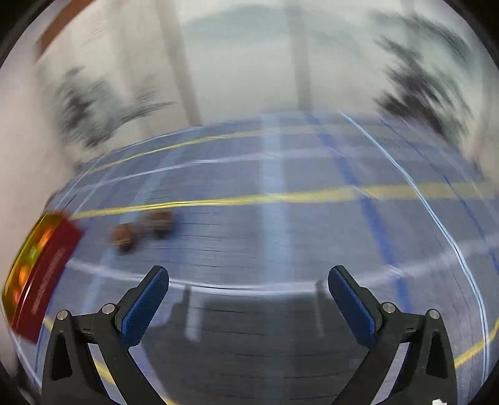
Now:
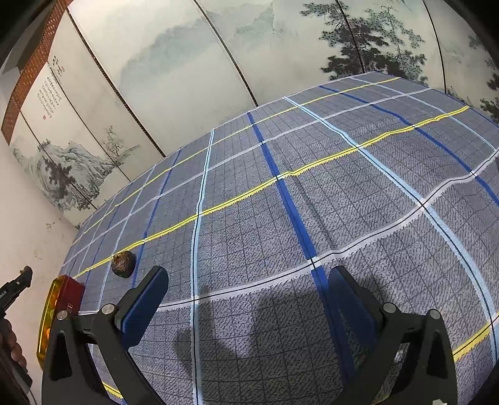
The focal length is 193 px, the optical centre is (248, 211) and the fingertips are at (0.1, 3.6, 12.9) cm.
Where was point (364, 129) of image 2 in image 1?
[418, 174]
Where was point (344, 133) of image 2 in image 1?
[404, 171]
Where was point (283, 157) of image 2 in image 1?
[350, 171]
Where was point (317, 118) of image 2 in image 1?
[378, 146]
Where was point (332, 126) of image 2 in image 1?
[392, 159]
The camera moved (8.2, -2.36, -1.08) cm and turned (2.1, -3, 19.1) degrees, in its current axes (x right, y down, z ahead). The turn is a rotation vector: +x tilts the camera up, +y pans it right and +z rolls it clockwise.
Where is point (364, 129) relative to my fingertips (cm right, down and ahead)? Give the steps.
Same point in image 1: (418, 174)
Lens distortion: too large to triangulate
Depth ≈ 20.3 cm
Right of the camera ≈ 15.4 cm
Down from the camera ≈ -10.8 cm
From the fingertips = (right, down, depth) - fingertips = (15.4, -10.8, 20.3) - (0.1, 3.6, 12.9) = (15.3, -14.4, 7.4) cm
Between the fingers? no
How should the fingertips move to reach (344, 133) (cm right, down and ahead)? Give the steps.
Same point in image 1: (404, 171)
Lens distortion: too large to triangulate
Depth ≈ 21.6 cm
Right of the camera ≈ 12.7 cm
Down from the camera ≈ -10.4 cm
From the fingertips = (right, down, depth) - fingertips = (12.7, -10.4, 21.6) - (0.1, 3.6, 12.9) = (12.6, -14.0, 8.7) cm
Between the fingers? no
